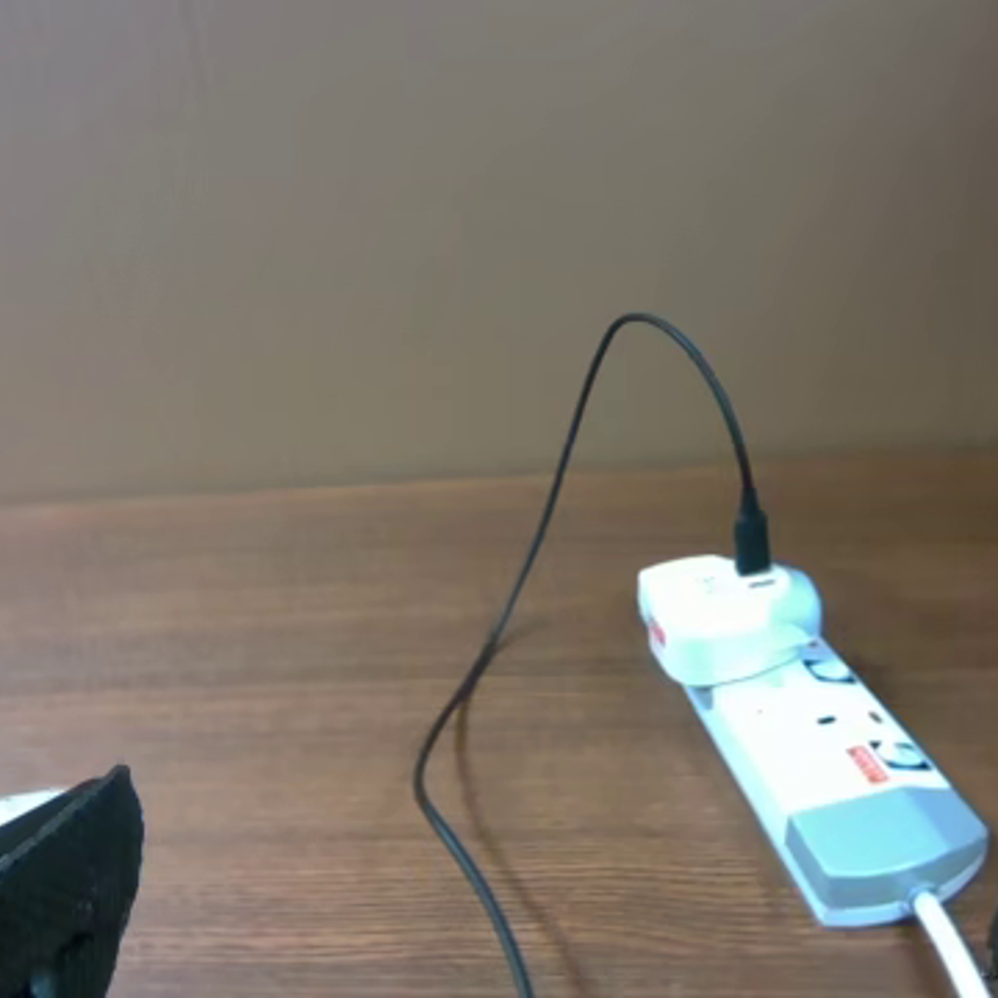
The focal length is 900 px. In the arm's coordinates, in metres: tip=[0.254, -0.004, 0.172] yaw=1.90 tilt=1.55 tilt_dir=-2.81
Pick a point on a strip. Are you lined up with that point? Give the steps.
Strip: pixel (838, 777)
Where the gripper would land if lowered straight down: below the image
Error right in the image ≈ 0.083 m
Error up in the image ≈ 0.174 m
Image right, in the arm's axes = (cos(yaw), sin(yaw)) = (cos(1.90), sin(1.90)) = (-0.323, 0.946)
Image up, in the arm's axes = (-sin(yaw), cos(yaw)) = (-0.946, -0.323)
Move = error right × image right + error up × image up = 0.083 × (-0.323, 0.946) + 0.174 × (-0.946, -0.323) = (-0.191, 0.022) m
Goal = tip + move = (0.254, -0.004) + (-0.191, 0.022) = (0.063, 0.018) m
Distance to move = √((-0.191)² + 0.022²) = 0.192 m
Lined up (within 0.02 m)? 0.192 ≥ 0.02, so no
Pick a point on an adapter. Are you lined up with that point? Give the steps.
Adapter: pixel (727, 616)
Where the gripper would land if lowered straight down: below the image
Error right in the image ≈ 0.051 m
Error up in the image ≈ 0.234 m
Image right, in the arm's axes = (cos(yaw), sin(yaw)) = (cos(1.90), sin(1.90)) = (-0.323, 0.946)
Image up, in the arm's axes = (-sin(yaw), cos(yaw)) = (-0.946, -0.323)
Move = error right × image right + error up × image up = 0.051 × (-0.323, 0.946) + 0.234 × (-0.946, -0.323) = (-0.238, -0.027) m
Goal = tip + move = (0.254, -0.004) + (-0.238, -0.027) = (0.016, -0.031) m
Distance to move = √((-0.238)² + (-0.027)²) = 0.240 m
Lined up (within 0.02 m)? 0.240 ≥ 0.02, so no
